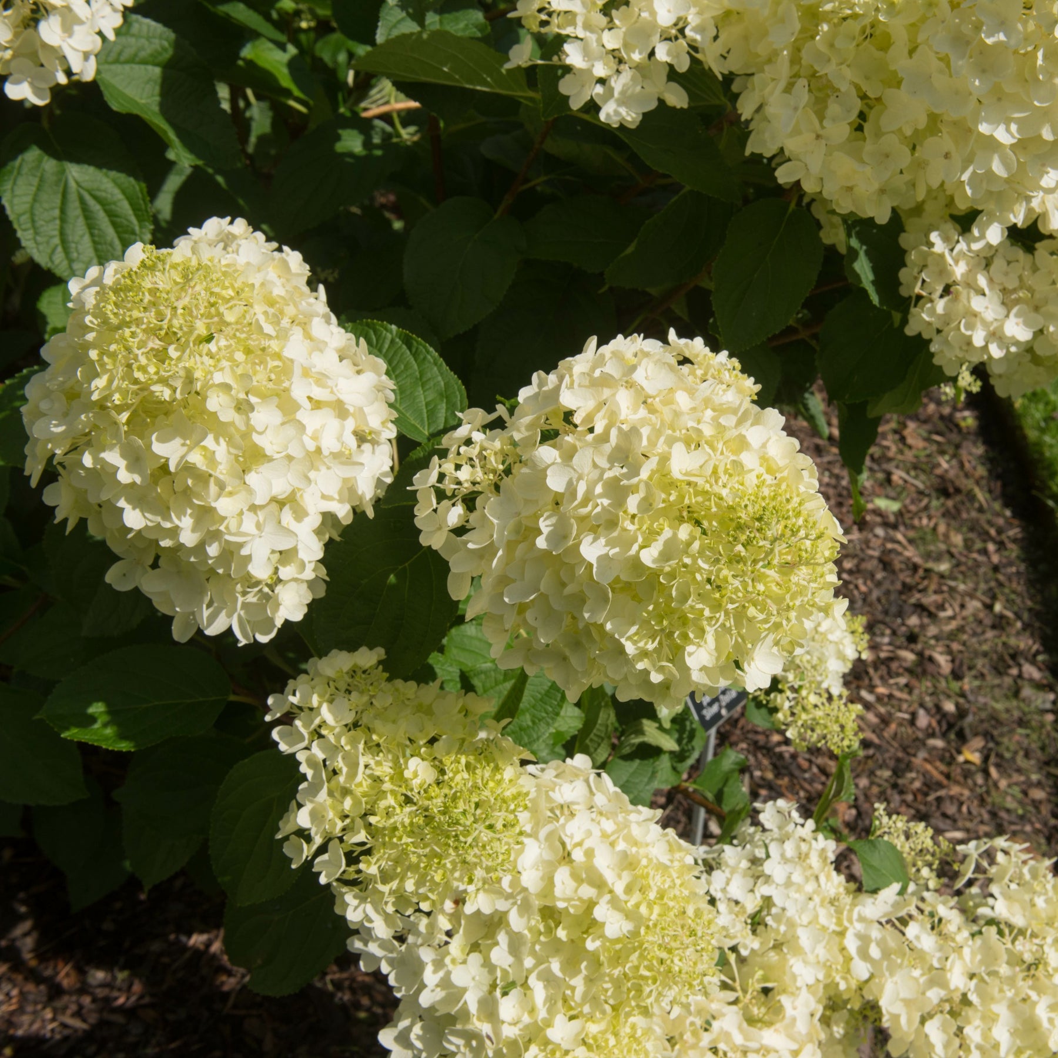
Distance of the plant stem at pixel (x=525, y=169) from the lens? Tell me briefly.

Roughly 68.6 centimeters from the viewpoint.

is the green leaf at pixel (x=137, y=696) behind the metal label stake at pixel (x=710, y=725) depth-wise

nope

Is pixel (x=598, y=72) more in the foreground than pixel (x=46, y=896)?

yep

Tell me how far into the scene pixel (x=851, y=56) sits, measured from the camera. Tell me briefly.

Maybe 56.2 centimeters.

What's the distance from my viewpoint to pixel (x=937, y=63)? Tell me briefly.

It's about 55.3 centimeters away.

